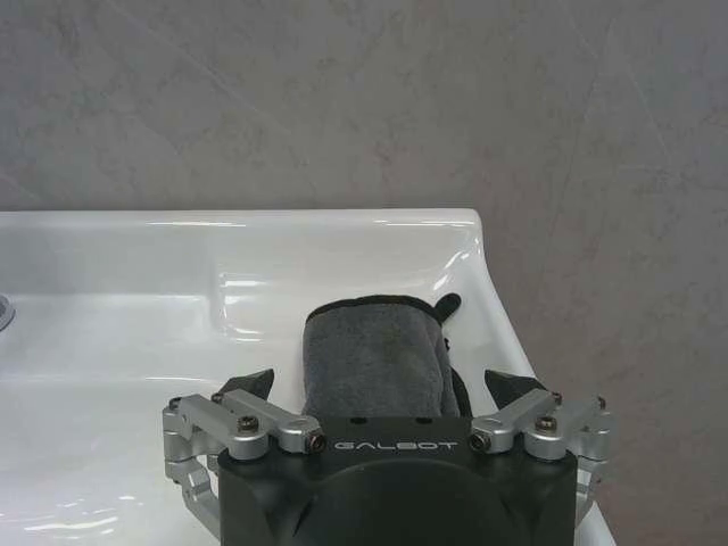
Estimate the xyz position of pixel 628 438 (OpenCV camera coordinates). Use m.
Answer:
(0.361, 0.217, 0.590)

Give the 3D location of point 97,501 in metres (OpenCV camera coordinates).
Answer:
(-0.153, 0.132, 0.258)

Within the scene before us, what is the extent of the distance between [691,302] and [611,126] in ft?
0.765

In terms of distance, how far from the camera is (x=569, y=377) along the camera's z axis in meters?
0.518

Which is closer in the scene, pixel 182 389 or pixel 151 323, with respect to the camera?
pixel 182 389

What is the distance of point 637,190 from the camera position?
39.0 cm

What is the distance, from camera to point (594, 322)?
473 millimetres

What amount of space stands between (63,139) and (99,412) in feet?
0.684

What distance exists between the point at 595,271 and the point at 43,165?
1.636ft

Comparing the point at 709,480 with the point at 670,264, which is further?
the point at 709,480

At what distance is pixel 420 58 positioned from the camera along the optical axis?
12.68 inches

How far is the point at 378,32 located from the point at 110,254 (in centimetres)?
27.0

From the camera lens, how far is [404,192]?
380 mm

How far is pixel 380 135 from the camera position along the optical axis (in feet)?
1.155

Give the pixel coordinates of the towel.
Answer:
(373,361)

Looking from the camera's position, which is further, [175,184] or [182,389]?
[175,184]

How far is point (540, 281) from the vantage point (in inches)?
17.31

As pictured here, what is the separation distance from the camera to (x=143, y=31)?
30.2 centimetres
